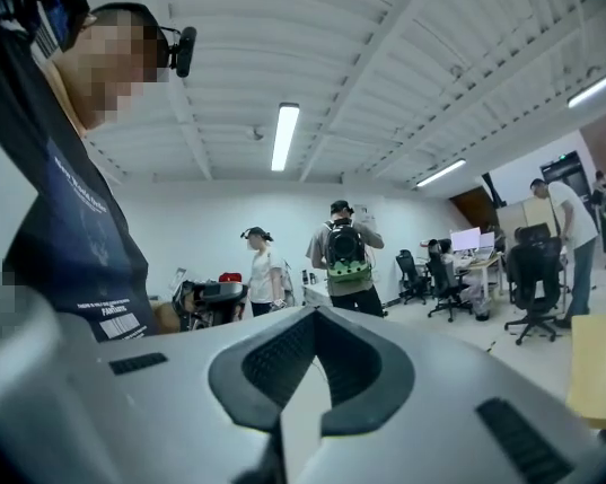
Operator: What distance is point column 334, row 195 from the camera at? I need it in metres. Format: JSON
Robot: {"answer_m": 3.400}
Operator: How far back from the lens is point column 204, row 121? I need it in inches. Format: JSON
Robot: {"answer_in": 66.2}
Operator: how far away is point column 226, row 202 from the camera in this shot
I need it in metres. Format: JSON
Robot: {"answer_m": 2.887}
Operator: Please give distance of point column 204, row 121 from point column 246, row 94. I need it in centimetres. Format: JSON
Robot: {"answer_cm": 68.6}
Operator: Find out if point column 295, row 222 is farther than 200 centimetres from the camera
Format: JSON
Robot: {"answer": true}
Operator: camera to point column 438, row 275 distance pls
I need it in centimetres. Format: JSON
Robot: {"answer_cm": 205.4}
